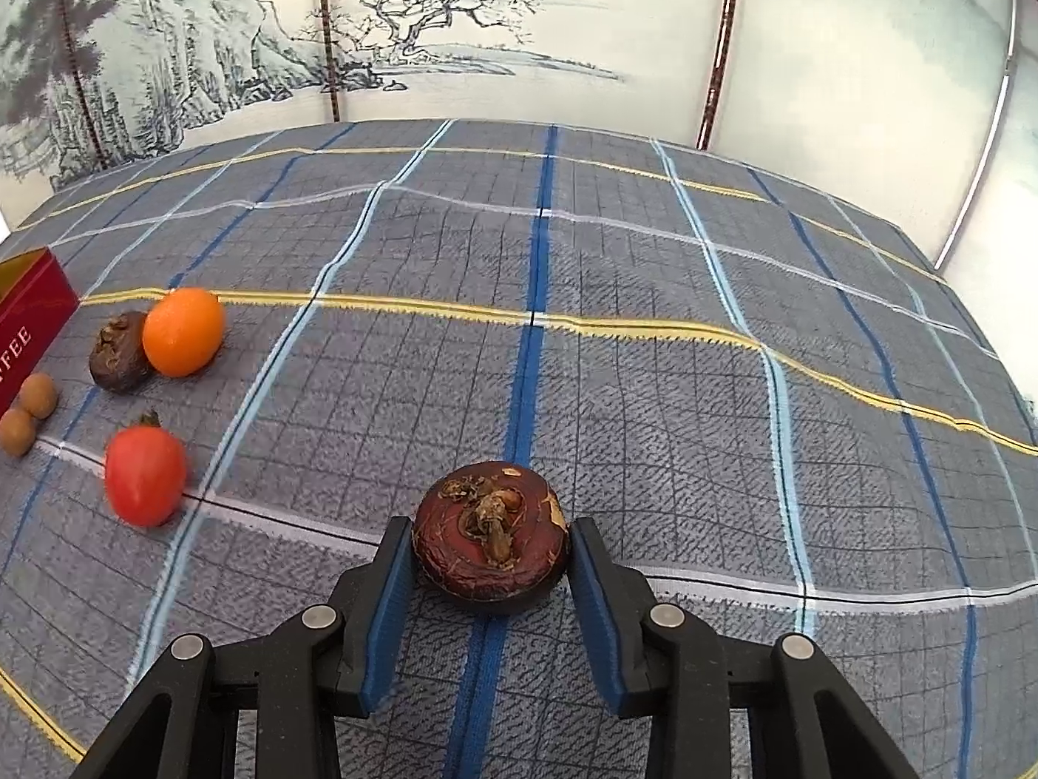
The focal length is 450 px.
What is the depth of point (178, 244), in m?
0.248
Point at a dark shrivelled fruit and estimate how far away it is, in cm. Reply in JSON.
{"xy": [492, 530], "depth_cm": 10.1}
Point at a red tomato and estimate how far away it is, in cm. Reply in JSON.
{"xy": [143, 460], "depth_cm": 11.3}
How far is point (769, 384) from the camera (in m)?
0.162
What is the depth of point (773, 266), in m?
0.237
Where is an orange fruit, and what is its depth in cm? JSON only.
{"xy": [183, 326], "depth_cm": 15.3}
